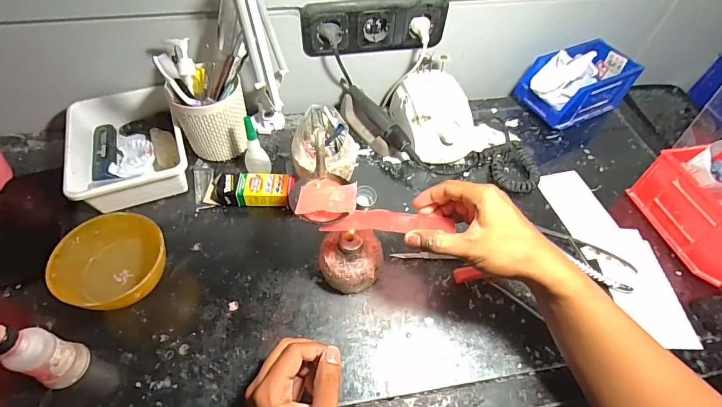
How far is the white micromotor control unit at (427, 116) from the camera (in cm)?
59.5
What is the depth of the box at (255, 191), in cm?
52.6
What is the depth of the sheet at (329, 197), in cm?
40.7
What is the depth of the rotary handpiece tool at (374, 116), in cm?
60.1
